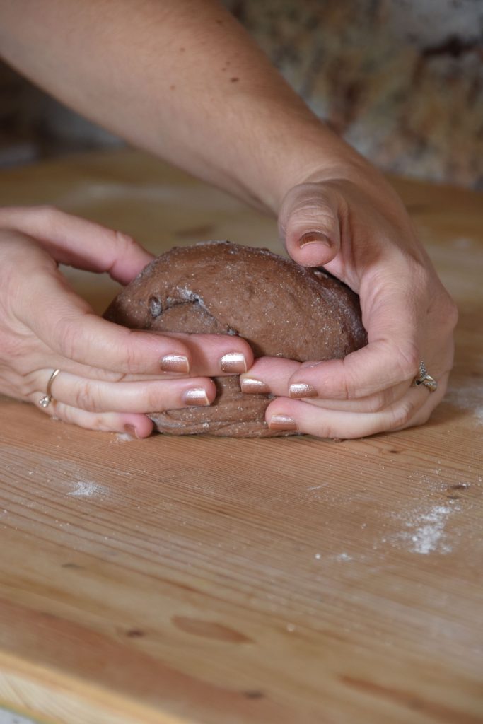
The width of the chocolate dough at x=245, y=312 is 15.0 cm.
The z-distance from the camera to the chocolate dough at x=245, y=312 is 74.1 cm.
